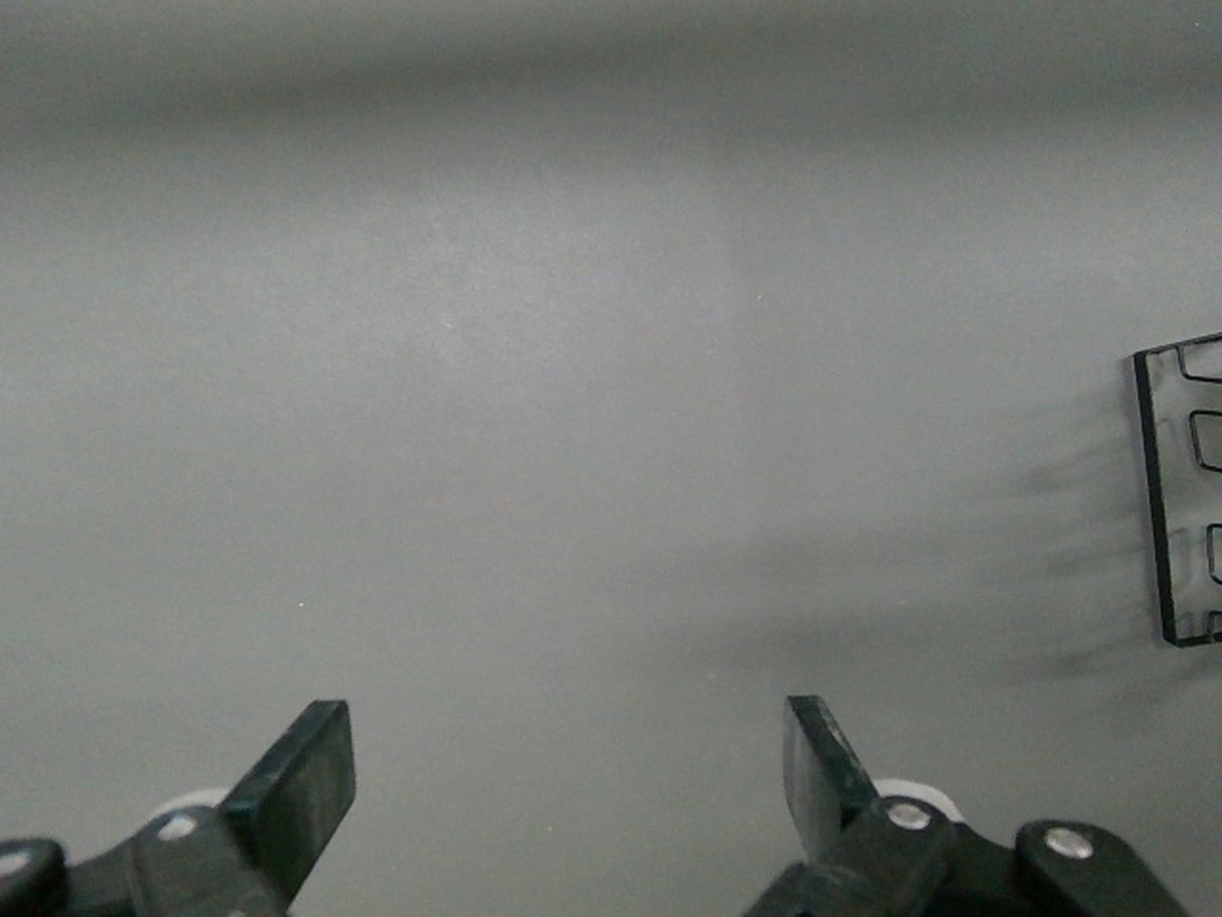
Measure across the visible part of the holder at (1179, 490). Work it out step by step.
Actual size ≈ 22.9 cm
Opposite edges: (1174, 344), (1174, 646)
Size in pixels = 646 - 344 = 302 px
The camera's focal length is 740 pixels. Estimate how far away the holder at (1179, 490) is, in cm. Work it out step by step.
Depth = focal length · actual size / size in pixels = 740 · 22.9 / 302 = 56.1 cm
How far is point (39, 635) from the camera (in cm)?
59.1
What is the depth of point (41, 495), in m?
0.58
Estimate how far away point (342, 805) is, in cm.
14.6
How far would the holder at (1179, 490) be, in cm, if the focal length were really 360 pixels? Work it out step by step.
Depth = focal length · actual size / size in pixels = 360 · 22.9 / 302 = 27.3 cm
